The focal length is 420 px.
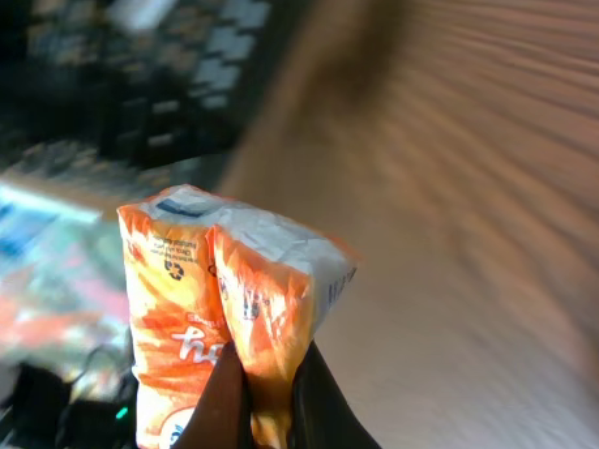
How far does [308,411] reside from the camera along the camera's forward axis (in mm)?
65

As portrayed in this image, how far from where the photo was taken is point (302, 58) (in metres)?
0.43

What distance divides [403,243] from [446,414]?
0.08 metres

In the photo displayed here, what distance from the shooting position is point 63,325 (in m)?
1.10

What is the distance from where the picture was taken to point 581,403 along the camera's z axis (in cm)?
13.9

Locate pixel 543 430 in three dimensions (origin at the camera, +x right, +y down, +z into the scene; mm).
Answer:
(79, 67, 146)

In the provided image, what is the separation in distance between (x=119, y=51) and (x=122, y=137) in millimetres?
197

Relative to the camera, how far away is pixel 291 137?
392 mm

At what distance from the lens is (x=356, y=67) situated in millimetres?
324

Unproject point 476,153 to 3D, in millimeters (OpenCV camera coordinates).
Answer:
(81, -33, 203)

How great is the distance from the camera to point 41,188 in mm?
914

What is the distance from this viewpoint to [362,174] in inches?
10.91

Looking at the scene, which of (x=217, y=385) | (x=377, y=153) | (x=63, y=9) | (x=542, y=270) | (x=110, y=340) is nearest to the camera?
(x=217, y=385)

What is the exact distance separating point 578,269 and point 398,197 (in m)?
0.10

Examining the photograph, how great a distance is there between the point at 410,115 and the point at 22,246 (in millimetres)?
1050

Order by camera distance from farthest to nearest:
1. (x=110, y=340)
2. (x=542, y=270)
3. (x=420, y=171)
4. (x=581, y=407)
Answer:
(x=110, y=340) > (x=420, y=171) > (x=542, y=270) > (x=581, y=407)

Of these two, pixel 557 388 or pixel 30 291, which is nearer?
pixel 557 388

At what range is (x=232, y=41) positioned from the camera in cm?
43.3

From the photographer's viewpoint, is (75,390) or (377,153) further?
(75,390)

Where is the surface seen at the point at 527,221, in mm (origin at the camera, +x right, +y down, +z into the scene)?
(88, -1, 172)

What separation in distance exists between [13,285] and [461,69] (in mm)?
1156

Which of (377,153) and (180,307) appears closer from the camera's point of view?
(180,307)
